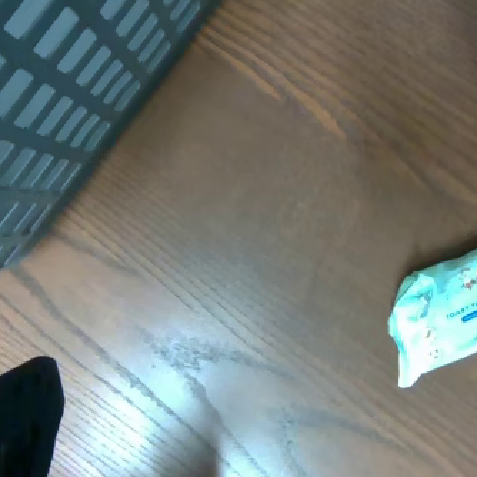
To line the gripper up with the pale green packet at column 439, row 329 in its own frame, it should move 11.3 cm right and 14.0 cm down.
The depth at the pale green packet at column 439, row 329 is 32.6 cm.
